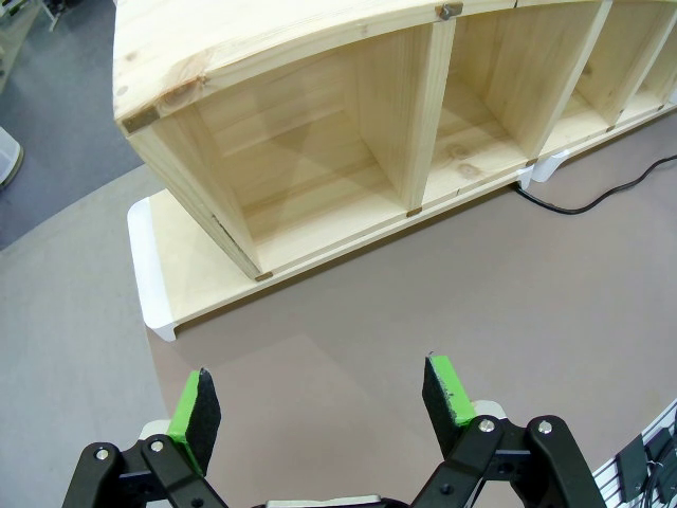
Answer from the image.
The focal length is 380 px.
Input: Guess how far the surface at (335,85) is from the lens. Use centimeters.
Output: Maybe 46.0 cm.
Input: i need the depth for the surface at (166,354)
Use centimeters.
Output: The camera is 47.8 cm from the surface at (166,354).
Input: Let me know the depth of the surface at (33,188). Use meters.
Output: Roughly 1.409 m from the viewpoint.
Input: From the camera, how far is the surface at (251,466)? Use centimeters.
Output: That's 41.6 cm.
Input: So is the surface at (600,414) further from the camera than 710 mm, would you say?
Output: No.
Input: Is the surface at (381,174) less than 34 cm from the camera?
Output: No.
